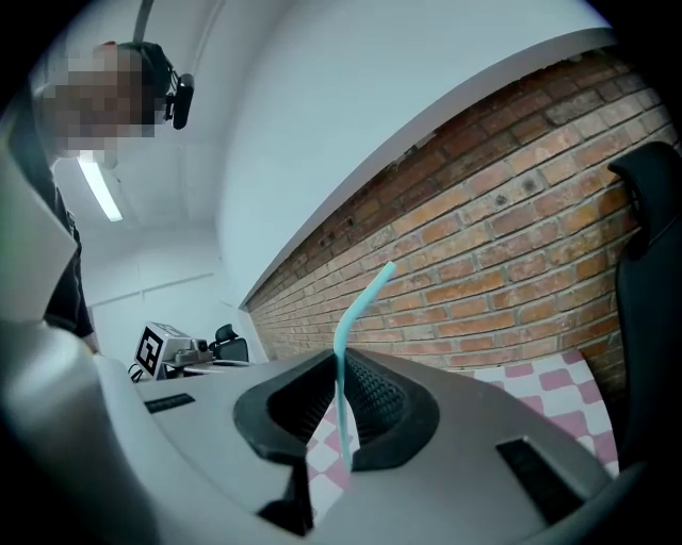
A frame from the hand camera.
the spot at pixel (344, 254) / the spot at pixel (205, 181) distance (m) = 2.47
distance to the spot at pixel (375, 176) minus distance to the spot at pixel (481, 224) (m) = 0.17
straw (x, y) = (341, 367)
